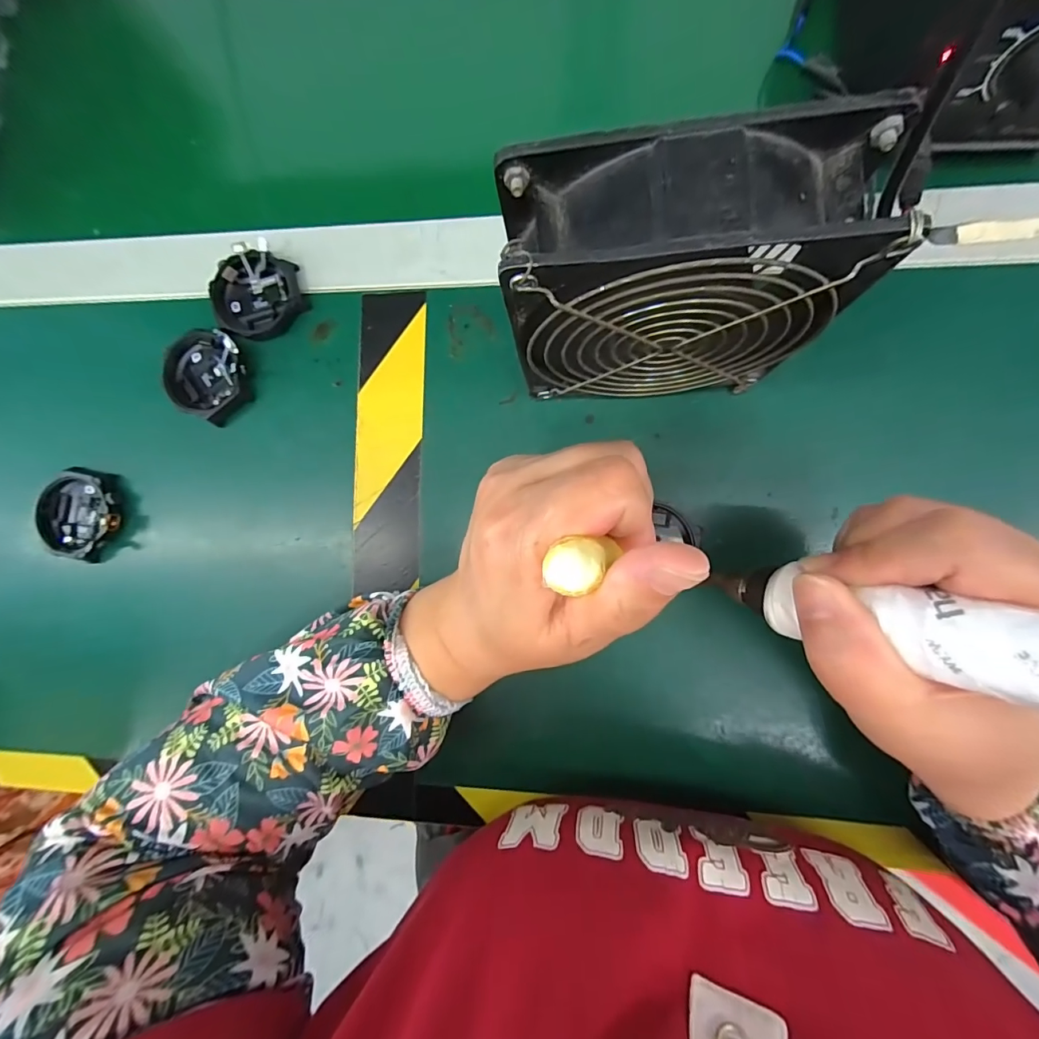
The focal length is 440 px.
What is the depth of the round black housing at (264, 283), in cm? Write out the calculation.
Edge pixels: (261, 239), (261, 341)
Actual size ≈ 6.1 cm
Size in the image = 341 - 239 = 102 px
Distance = focal length · actual size / size in the image = 440 · 6.1 / 102 = 26.3 cm
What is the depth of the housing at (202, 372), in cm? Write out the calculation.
Edge pixels: (217, 329), (217, 426)
Actual size ≈ 5.9 cm
Size in the image = 426 - 329 = 97 px
Distance = focal length · actual size / size in the image = 440 · 5.9 / 97 = 26.8 cm
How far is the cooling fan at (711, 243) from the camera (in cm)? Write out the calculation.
Edge pixels: (499, 284), (925, 221)
Actual size ≈ 17.9 cm
Size in the image = √((925 - 499)² + (284 - 221)²) = 431 px
Distance = focal length · actual size / size in the image = 440 · 17.9 / 431 = 18.3 cm
